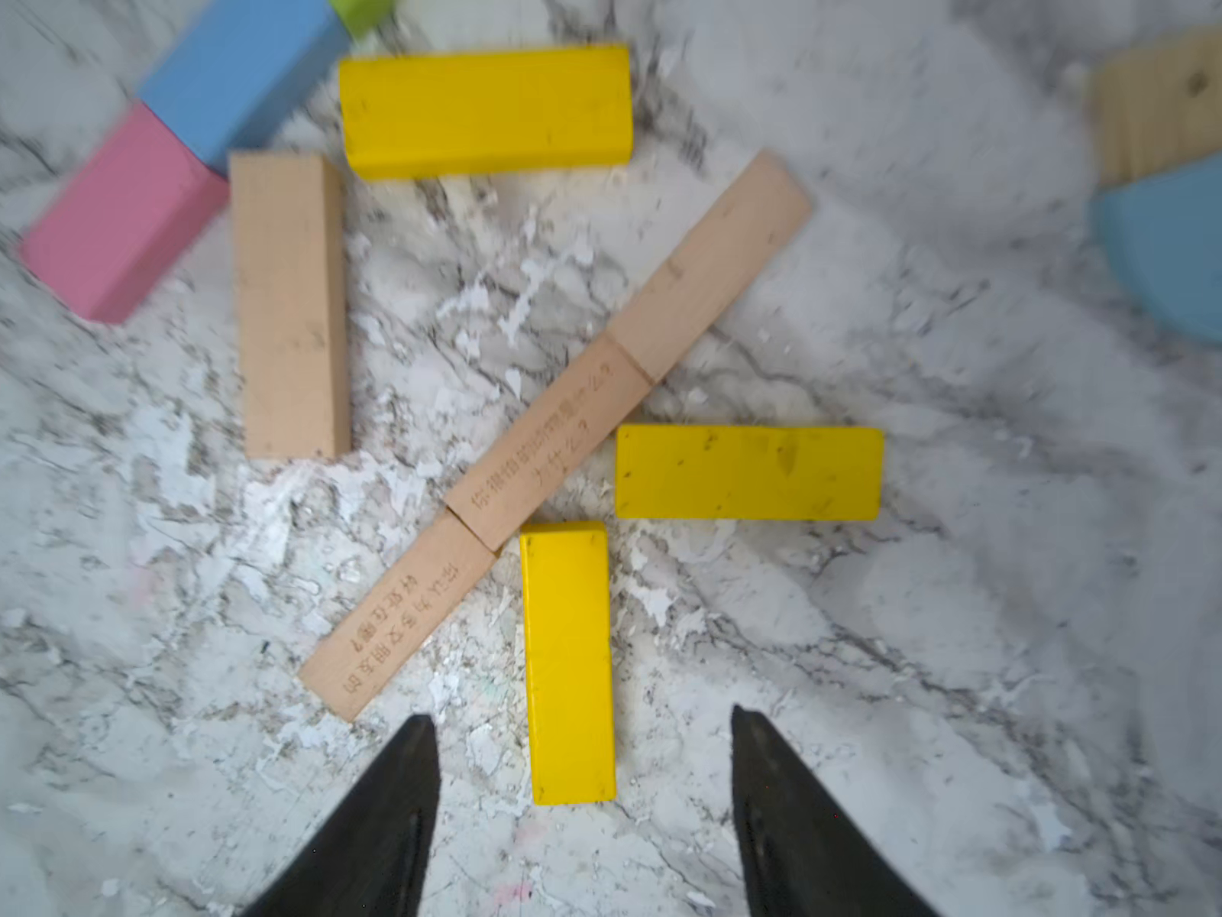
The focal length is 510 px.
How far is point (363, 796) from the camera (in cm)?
7.4
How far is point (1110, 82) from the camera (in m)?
0.179
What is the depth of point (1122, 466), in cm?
19.5
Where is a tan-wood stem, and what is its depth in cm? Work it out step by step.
Position in the image: (554, 435)
Endpoints: (319, 695), (793, 175)
Span in pixels = sqrt((793 - 319)**2 + (695 - 175)**2) = 704 px
Real span ~ 22.8 cm
Depth = focal length * real span / span in pixels = 510 * 22.8 / 704 = 16.5 cm
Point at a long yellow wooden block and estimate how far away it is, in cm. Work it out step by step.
Position in the image: (568, 659)
Endpoints: (563, 524), (572, 803)
Span in pixels = sqrt((572 - 563)**2 + (803 - 524)**2) = 279 px
Real span ~ 9.3 cm
Depth = focal length * real span / span in pixels = 510 * 9.3 / 279 = 17.0 cm
